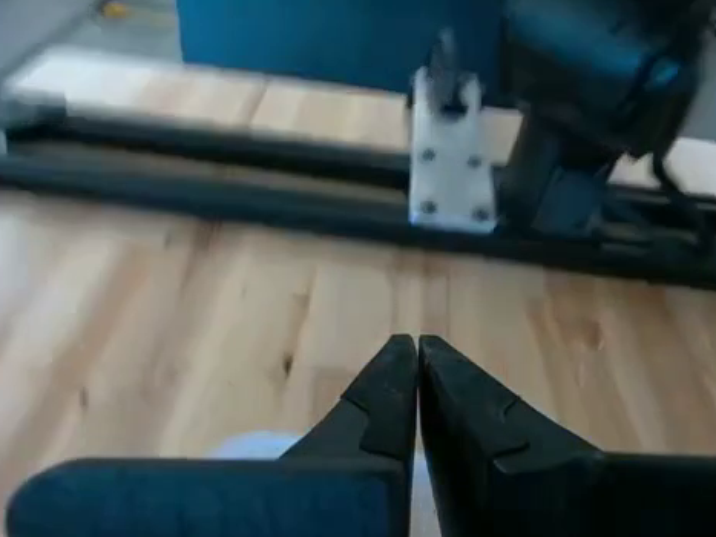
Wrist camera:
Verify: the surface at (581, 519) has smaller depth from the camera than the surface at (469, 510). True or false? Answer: true
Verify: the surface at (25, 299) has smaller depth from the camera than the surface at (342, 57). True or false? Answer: true
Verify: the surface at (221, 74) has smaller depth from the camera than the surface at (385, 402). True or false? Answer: false
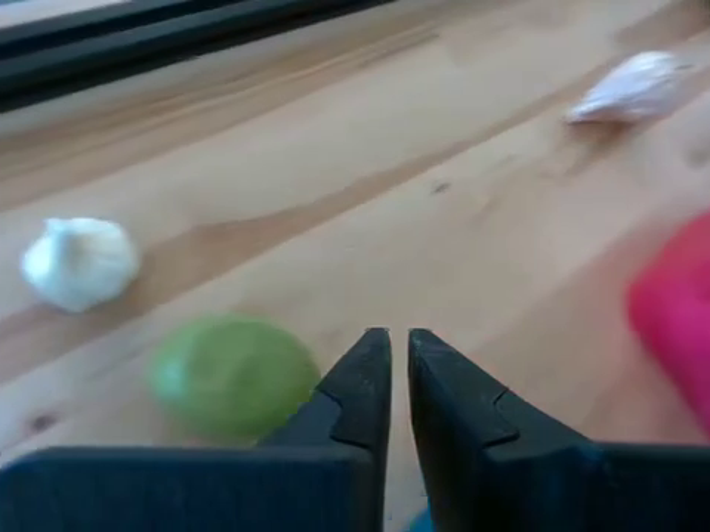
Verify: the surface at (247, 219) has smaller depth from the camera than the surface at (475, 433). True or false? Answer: false
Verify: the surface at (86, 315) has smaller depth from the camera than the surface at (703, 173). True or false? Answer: true
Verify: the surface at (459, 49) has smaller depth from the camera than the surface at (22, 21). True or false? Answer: false
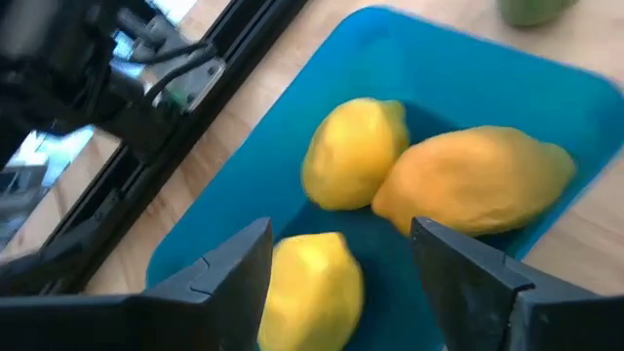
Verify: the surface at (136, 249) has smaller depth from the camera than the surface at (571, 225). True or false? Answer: false
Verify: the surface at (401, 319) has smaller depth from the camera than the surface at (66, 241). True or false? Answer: true
